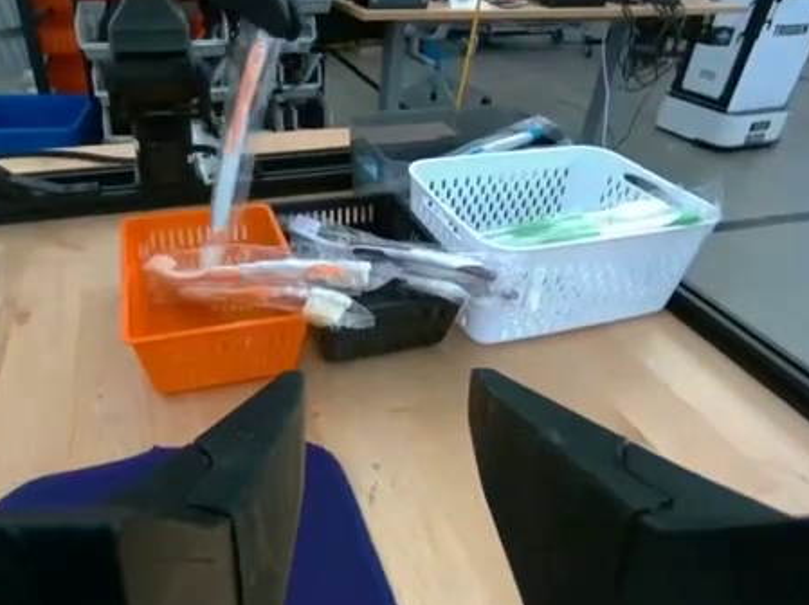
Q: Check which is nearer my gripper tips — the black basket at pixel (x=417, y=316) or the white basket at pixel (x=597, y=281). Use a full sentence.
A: When the black basket at pixel (x=417, y=316) and the white basket at pixel (x=597, y=281) are compared by distance to the fingertips, the closer is the black basket.
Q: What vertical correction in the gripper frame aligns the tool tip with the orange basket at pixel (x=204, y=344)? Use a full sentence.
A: For the arm to point straight at the orange basket at pixel (x=204, y=344), its up/down shift in the gripper's own frame is 9.1 centimeters down.
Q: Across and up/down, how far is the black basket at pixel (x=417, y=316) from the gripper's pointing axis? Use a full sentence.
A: Aligning the claw with the black basket at pixel (x=417, y=316) in gripper coordinates takes 4.6 centimeters right and 9.1 centimeters down.
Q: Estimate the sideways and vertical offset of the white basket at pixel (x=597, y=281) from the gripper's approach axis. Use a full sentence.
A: To line the gripper up with the white basket at pixel (x=597, y=281) in its own frame, it should move 17.5 centimeters right and 7.8 centimeters down.
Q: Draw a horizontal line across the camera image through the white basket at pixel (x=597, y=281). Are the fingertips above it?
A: No.
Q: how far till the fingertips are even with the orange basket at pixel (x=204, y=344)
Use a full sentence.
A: To be level with the orange basket at pixel (x=204, y=344), the gripper must still advance 21.0 centimeters.
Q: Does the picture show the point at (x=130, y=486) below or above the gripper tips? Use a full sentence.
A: In the picture, the point at (x=130, y=486) is below the gripper tips.
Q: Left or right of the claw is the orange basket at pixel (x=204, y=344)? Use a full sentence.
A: In this image, the orange basket at pixel (x=204, y=344) sits on the gripper's left.
